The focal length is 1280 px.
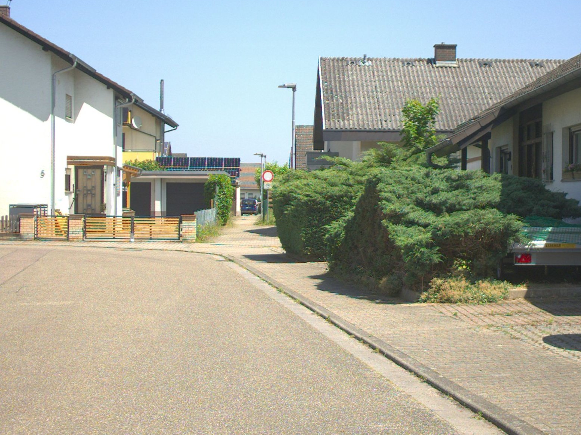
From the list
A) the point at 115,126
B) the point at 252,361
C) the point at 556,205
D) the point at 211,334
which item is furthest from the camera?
the point at 115,126

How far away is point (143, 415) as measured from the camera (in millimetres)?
8976

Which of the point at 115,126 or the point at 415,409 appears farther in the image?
the point at 115,126

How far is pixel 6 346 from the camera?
42.8ft

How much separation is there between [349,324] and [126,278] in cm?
870

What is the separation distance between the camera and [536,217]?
2066 cm

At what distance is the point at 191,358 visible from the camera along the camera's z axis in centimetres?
1220

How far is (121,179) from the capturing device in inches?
1980

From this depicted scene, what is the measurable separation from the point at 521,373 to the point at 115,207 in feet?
132

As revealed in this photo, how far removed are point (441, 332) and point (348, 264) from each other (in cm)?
1050

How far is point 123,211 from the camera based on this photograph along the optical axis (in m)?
50.6

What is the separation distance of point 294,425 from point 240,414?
21.0 inches

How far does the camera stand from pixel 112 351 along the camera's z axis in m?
12.6

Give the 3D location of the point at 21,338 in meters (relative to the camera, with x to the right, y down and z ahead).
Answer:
(-2.91, 1.30, 13.87)

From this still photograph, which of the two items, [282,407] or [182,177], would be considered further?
[182,177]

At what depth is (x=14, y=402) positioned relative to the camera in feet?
31.3

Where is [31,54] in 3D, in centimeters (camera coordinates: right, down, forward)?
(-916, -573, 4538)

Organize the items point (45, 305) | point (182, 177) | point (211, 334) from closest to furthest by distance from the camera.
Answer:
point (211, 334)
point (45, 305)
point (182, 177)

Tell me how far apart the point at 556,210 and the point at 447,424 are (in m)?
12.4

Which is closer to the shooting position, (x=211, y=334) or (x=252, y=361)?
(x=252, y=361)

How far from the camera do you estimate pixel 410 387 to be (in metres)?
10.8

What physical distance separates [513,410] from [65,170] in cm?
3775

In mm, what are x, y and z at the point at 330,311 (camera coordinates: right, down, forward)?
(541, 1266, 17251)
